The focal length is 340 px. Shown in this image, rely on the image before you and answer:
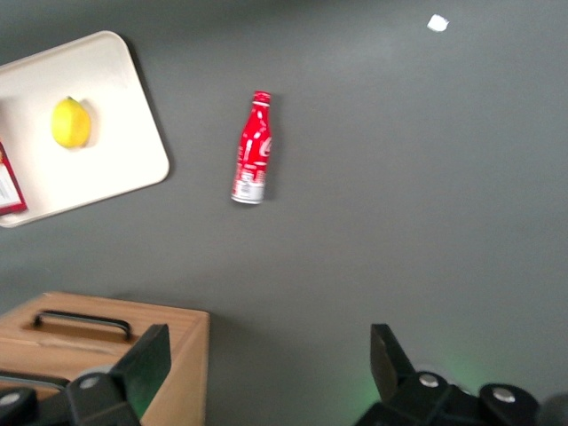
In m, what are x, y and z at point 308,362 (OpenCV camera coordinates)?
(0.041, 0.298, 0.680)

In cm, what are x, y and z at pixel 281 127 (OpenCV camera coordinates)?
(-1.1, -15.1, 59.8)

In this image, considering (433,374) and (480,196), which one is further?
(480,196)

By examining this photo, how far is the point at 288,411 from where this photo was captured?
2.310 feet

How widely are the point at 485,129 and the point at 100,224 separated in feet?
2.344

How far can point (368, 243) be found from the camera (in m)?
0.629

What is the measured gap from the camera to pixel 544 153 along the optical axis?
1.911 feet

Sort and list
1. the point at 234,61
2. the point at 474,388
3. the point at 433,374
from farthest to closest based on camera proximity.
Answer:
the point at 474,388
the point at 234,61
the point at 433,374

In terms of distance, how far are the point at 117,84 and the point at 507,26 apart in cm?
65.7

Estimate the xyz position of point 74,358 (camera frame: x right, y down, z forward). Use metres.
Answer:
(-0.295, 0.200, 0.468)

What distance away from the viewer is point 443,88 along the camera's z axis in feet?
1.866

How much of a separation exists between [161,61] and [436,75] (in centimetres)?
46.5

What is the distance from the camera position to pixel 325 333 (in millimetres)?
667

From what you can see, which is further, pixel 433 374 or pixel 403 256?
pixel 403 256

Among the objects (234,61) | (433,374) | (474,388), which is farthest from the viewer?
(474,388)

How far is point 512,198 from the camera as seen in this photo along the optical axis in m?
0.601

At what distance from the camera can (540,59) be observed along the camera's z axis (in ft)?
1.814

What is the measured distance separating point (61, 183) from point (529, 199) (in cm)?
85.0

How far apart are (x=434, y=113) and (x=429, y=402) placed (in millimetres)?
579

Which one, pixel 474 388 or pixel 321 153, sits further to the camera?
pixel 474 388

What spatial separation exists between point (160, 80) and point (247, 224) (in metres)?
0.295

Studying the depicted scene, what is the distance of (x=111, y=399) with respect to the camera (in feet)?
0.298

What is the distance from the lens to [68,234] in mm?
649
